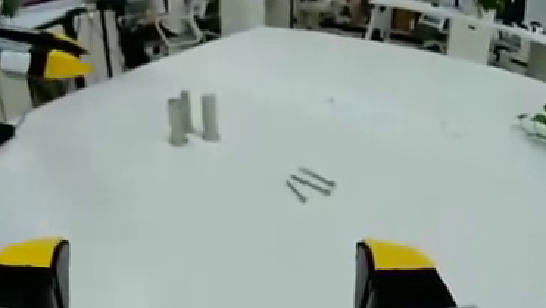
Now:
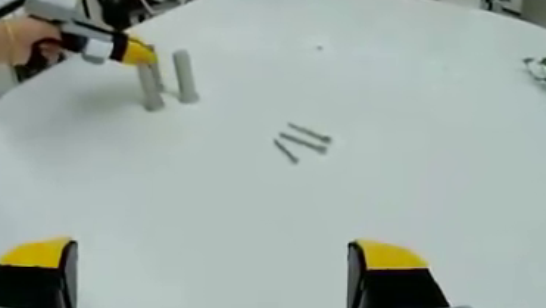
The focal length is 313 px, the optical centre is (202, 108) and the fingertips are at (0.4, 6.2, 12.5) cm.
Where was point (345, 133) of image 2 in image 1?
[348, 177]
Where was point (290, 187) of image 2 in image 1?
[297, 227]
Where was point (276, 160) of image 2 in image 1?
[285, 200]
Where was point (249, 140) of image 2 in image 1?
[261, 180]
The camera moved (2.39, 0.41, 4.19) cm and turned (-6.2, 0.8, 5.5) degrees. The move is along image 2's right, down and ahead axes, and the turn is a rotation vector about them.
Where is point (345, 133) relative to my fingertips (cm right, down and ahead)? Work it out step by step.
In image 1: (348, 177)
Lens distortion: too large to triangulate
Depth ≈ 29.3 cm
Right of the camera ≈ 14.5 cm
Down from the camera ≈ 2.6 cm
From the fingertips = (right, down, depth) - fingertips = (14.5, 2.6, 29.3) - (0.4, 6.2, 12.5) = (14.1, -3.6, 16.8) cm
Between the fingers? no
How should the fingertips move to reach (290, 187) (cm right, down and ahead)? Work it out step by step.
In image 1: (297, 227)
Lens distortion: too large to triangulate
Depth ≈ 24.6 cm
Right of the camera ≈ 7.3 cm
Down from the camera ≈ 6.6 cm
From the fingertips = (right, down, depth) - fingertips = (7.3, 6.6, 24.6) - (0.4, 6.2, 12.5) = (6.9, 0.4, 12.1) cm
Between the fingers? no
